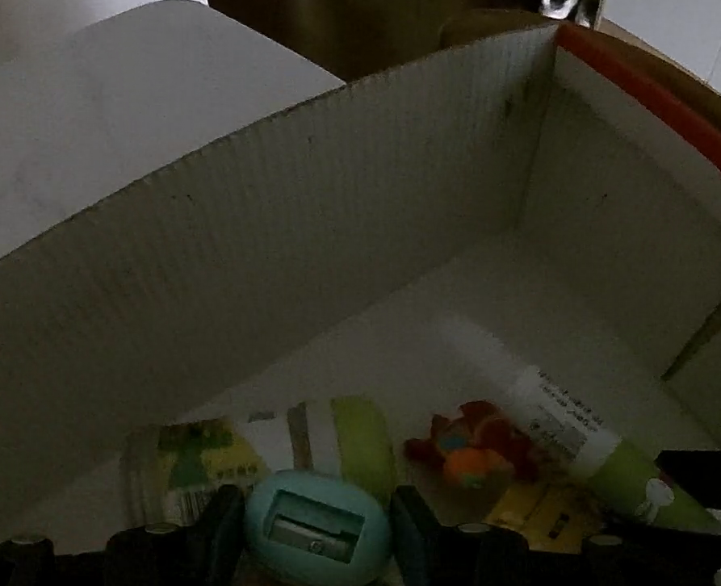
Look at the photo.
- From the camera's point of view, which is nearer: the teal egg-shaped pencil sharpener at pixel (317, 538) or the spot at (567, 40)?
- The closer one is the teal egg-shaped pencil sharpener at pixel (317, 538).
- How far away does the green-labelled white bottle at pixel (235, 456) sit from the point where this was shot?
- I'd say 16.2 cm.
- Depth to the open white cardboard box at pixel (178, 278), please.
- Its depth is about 16.9 cm.
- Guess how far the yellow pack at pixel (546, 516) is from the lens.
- 16.4 cm, roughly.
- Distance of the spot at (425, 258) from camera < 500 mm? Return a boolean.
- true
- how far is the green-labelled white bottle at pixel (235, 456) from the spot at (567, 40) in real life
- Straight line: 17.3 cm.
